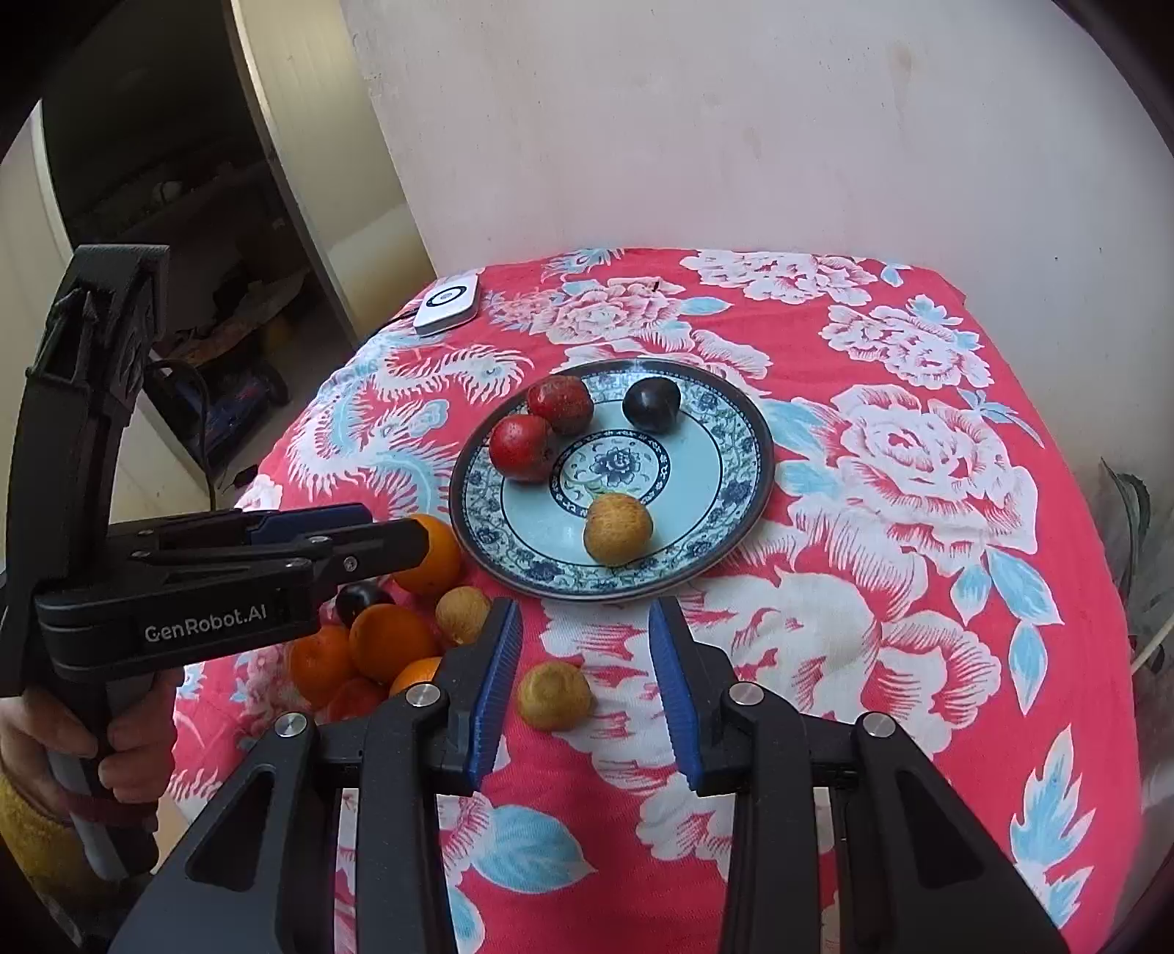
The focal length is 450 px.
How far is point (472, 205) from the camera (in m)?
0.40
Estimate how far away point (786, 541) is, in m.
0.17
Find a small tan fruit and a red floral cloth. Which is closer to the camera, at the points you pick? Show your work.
Small tan fruit: pixel (617, 531), depth ≈ 16.1 cm
Red floral cloth: pixel (923, 574), depth ≈ 14.0 cm
Compare the depths: 14.0 < 16.1
Answer: red floral cloth
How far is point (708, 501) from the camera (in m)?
0.18
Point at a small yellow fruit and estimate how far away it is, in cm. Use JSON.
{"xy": [462, 610], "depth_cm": 15.5}
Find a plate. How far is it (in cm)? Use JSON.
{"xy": [703, 478], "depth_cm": 19.3}
